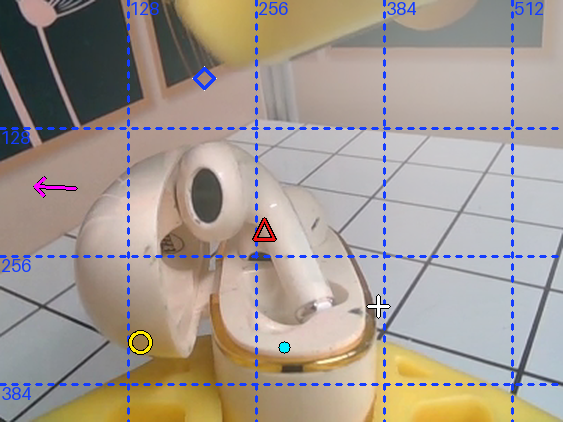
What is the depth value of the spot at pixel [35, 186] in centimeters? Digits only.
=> 60.3
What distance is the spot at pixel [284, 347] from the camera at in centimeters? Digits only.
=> 6.6
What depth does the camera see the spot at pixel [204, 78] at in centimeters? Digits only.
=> 80.0
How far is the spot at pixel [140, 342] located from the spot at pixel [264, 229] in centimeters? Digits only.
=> 2.3
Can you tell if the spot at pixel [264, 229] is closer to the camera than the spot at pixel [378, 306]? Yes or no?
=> Yes.
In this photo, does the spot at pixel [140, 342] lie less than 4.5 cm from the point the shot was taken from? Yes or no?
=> No.
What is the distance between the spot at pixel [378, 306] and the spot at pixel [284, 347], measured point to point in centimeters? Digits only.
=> 40.7
